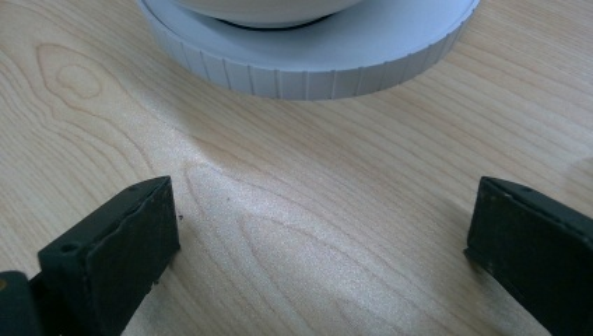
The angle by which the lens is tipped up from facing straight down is 27 degrees.
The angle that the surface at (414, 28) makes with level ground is 4 degrees.
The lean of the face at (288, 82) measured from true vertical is 6 degrees.
